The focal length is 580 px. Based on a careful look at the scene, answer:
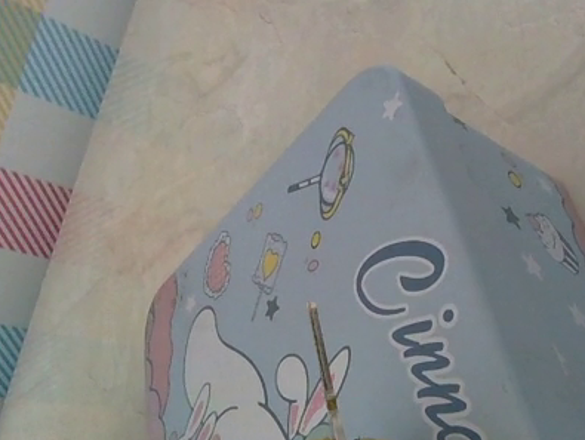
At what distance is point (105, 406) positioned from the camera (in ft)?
1.358

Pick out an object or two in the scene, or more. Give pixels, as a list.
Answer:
- thin silvery key (326, 377)

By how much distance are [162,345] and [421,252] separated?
0.355 ft

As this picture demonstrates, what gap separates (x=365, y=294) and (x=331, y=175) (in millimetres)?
34

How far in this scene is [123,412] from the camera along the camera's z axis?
387 millimetres

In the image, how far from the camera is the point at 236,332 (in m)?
0.151

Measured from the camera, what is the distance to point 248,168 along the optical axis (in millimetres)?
341

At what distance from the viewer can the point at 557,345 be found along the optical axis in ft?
0.331

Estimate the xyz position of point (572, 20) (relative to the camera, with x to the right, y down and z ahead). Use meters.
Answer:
(0.092, -0.066, 0.188)

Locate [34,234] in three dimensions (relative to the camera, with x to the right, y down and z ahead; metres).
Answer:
(-0.298, 0.018, 0.700)

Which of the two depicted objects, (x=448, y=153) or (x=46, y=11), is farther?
(x=46, y=11)

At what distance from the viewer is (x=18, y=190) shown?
2.247 ft

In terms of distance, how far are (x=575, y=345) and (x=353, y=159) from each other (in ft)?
0.199

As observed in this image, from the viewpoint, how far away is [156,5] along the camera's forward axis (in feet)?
1.956

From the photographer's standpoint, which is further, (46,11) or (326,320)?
(46,11)

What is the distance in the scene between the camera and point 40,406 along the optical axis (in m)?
0.537

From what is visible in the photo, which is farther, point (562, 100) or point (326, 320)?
point (562, 100)

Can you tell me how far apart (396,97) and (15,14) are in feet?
2.145
